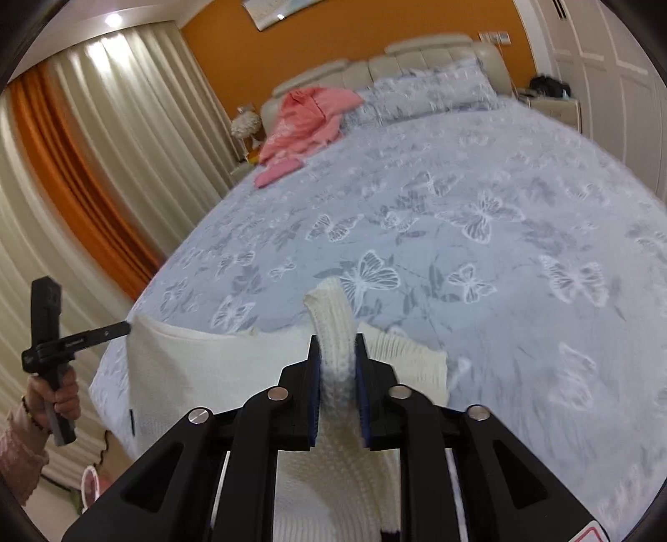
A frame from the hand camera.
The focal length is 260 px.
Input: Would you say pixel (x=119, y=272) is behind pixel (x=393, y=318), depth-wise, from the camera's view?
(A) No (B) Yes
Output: B
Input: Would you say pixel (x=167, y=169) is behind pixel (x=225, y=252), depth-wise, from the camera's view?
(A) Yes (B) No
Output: A
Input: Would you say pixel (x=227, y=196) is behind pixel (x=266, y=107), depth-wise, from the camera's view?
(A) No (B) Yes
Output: A
